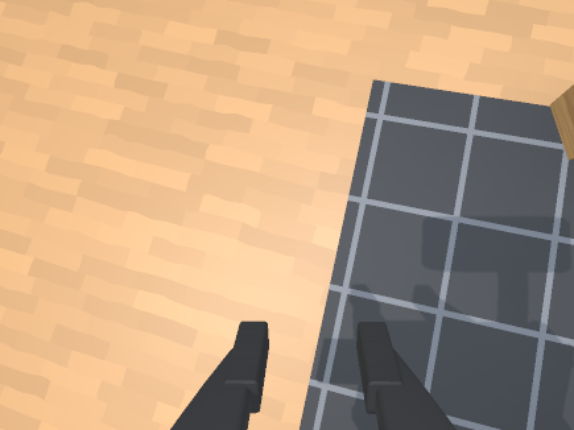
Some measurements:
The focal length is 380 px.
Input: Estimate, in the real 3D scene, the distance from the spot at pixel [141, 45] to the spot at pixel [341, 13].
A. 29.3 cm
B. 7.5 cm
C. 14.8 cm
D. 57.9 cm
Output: C
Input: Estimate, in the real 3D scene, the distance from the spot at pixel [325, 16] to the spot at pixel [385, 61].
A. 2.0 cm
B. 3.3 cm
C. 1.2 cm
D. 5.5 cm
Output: D
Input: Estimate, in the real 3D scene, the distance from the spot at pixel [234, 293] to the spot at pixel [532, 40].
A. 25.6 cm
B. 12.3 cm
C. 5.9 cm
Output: A
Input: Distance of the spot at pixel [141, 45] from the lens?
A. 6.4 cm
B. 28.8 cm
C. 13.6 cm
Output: B
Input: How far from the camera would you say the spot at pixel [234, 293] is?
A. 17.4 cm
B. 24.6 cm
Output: B
